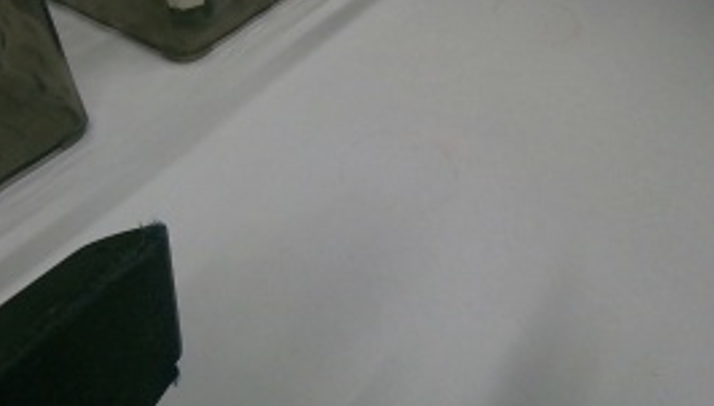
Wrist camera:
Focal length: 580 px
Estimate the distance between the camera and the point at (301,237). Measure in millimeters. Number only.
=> 176
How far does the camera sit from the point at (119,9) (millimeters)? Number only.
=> 225
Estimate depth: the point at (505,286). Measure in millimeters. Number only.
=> 167
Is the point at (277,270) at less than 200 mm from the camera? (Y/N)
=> Y
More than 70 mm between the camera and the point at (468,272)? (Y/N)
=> Y
